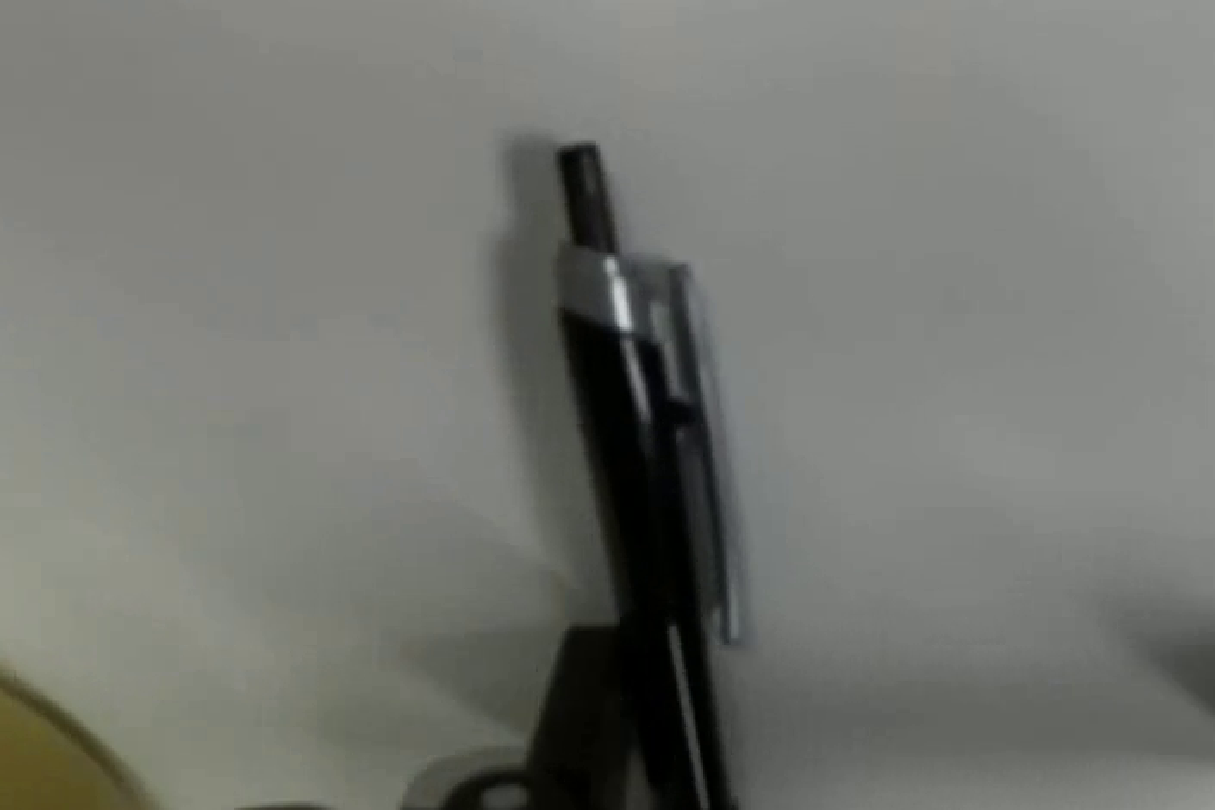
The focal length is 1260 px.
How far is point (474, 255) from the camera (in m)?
0.139
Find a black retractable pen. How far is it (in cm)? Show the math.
Pixel: (619, 345)
Opposite edges: (600, 514), (708, 495)
Size in pixels = √((708 − 600)² + (514 − 495)²) = 110 px
Real size ≈ 1.3 cm
Depth = focal length × real size ÷ size in pixels = 1260 × 1.3 ÷ 110 = 14.9 cm
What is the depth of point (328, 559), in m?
0.152
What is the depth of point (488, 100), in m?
0.133
